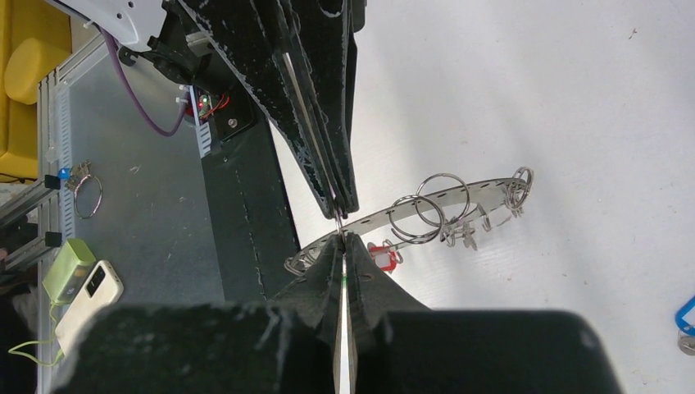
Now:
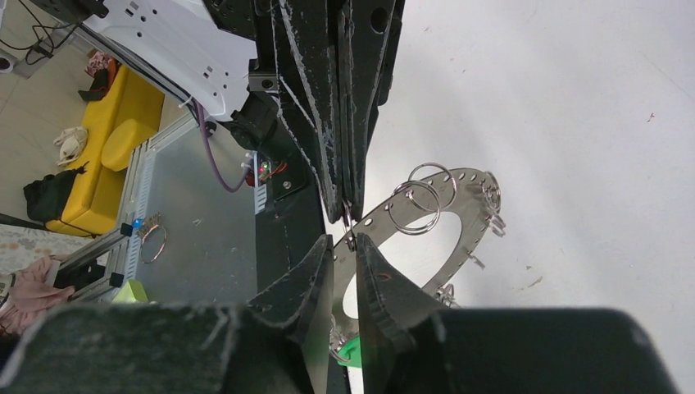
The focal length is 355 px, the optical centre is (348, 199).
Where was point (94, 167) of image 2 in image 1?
[1, 101]
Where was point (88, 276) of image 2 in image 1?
[19, 236]
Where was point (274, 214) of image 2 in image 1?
[223, 157]
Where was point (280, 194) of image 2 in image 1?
[227, 134]
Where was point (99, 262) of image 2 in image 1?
[29, 219]
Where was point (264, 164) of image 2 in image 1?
[203, 98]
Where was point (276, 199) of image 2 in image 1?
[222, 140]
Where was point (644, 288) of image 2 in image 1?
[610, 222]
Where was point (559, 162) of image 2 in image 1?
[533, 89]
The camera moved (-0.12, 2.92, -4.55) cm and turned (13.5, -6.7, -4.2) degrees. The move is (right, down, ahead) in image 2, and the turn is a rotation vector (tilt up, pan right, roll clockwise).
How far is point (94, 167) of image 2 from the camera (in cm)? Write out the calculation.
In image 1: (1, 101)
Lens distortion: small
Corrected for the turn = (1, 101) rotated by (-13.5, 6.7, 4.2) degrees = (89, 172)
Disparity in x = 89 − 94 = -5 px, too small to triangulate
Estimated depth ≈ 219.1 cm
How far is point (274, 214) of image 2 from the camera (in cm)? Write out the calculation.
In image 1: (223, 157)
Lens distortion: small
Corrected for the turn = (223, 157) rotated by (-13.5, 6.7, 4.2) degrees = (269, 234)
Disparity in y = 234 − 214 = 20 px
Pixels from centre = 234 − 199 = 35 px
Depth = (focal length × move down − pixels from centre × move ahead) ÷ disparity = (355 × 2.92 − 35 × (-4.55)) ÷ 20 = (1036.6 − (-159.25)) ÷ 20 = 1195.85 ÷ 20 = 59.8 cm
